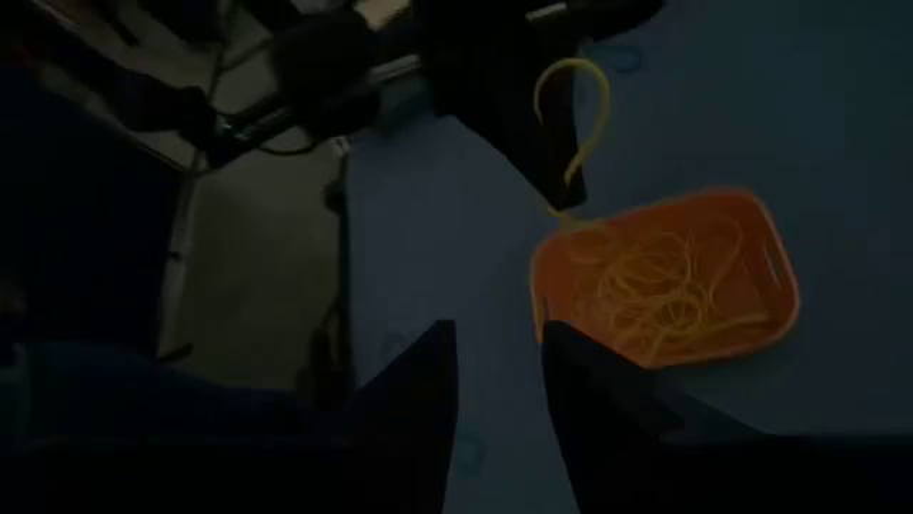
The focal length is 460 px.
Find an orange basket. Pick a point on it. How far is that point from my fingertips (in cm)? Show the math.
Where the fingertips would meet: at (506, 338), depth ≈ 10.9 cm
Orange basket: at (666, 279), depth ≈ 33.2 cm
Ahead = object depth − fingertip depth = 33.2 − 10.9 = 22.3 cm
Right of the fingertips ≈ 13.8 cm
Down from the fingertips ≈ -0.5 cm
Total distance = √(ahead² + right² + down²) = √(22.3² + 13.8² + (-0.5)²) = 26.2 cm
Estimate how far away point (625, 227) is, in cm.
32.9
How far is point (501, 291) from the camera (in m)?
0.414
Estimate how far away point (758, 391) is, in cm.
29.7
